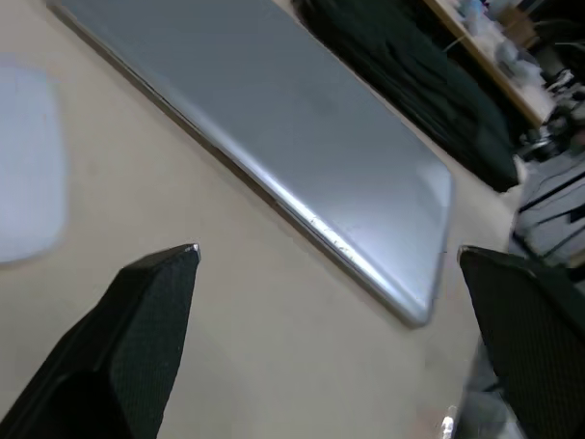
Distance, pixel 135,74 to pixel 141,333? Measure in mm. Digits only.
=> 213
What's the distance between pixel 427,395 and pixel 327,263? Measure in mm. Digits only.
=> 88
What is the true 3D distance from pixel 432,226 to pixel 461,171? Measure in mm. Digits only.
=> 166
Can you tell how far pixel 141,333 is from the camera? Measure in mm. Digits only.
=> 67
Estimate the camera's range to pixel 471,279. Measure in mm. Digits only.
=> 96
